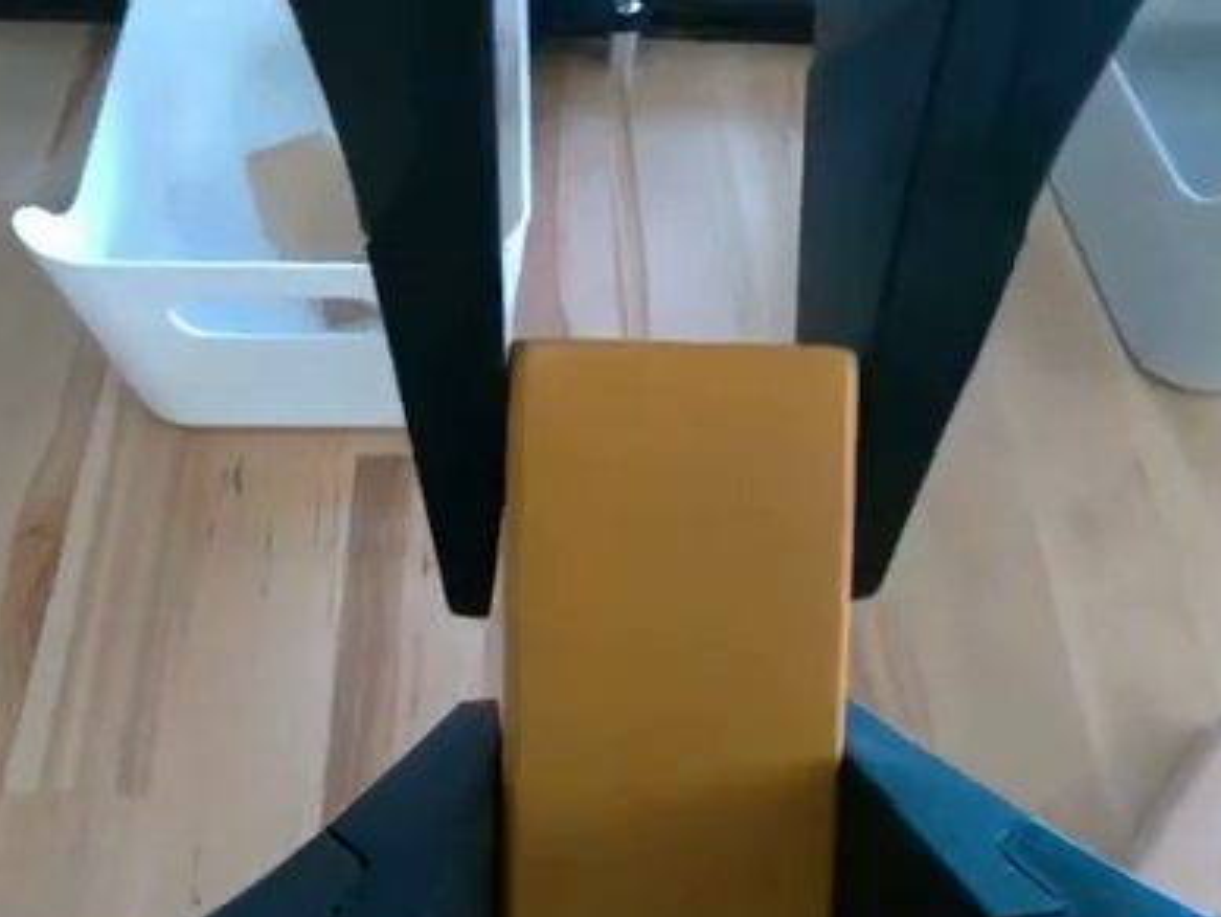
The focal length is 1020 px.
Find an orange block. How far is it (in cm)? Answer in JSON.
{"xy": [685, 441], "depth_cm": 8.7}
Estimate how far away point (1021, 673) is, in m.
0.310
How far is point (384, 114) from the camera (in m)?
0.084
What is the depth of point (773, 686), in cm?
8.7
